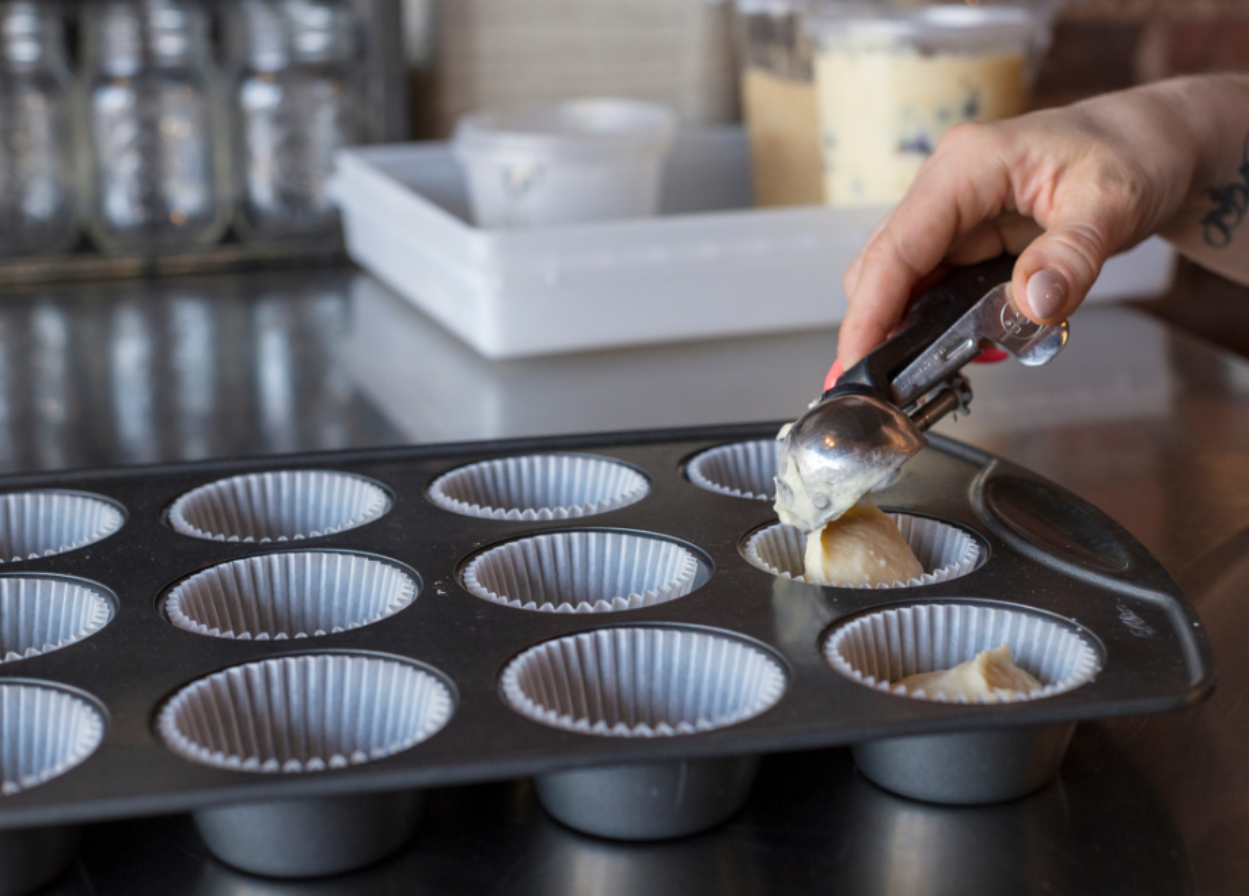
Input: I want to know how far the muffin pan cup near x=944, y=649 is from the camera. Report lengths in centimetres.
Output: 61.0
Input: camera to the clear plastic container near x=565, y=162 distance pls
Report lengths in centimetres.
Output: 91.2
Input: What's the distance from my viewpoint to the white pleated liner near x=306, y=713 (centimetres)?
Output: 58.5
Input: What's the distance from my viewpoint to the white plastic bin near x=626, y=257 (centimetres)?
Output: 87.7
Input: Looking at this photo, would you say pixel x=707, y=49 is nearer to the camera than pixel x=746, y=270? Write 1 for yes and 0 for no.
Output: 0
